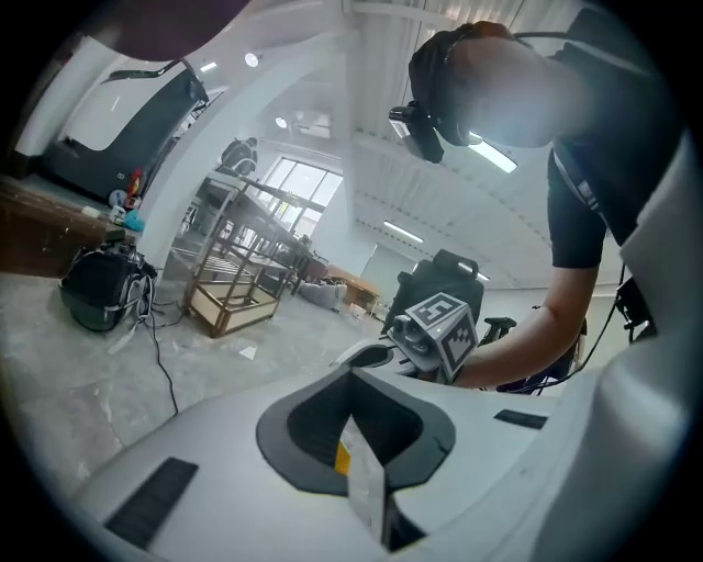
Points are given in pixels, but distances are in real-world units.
Quick check: how far is point (220, 226) from point (342, 273)?
Answer:
about 15.6ft
Quick check: how far is point (345, 255) from point (403, 148)?
Answer:
about 12.5ft
Quick check: how far is point (203, 220) from point (316, 308)?
Answer:
about 6.3ft
Which one's further back, point (345, 255) or point (203, 220)?
Answer:
point (345, 255)
Could you estimate how far point (341, 312) is from the camera?
Answer:
about 11.0ft
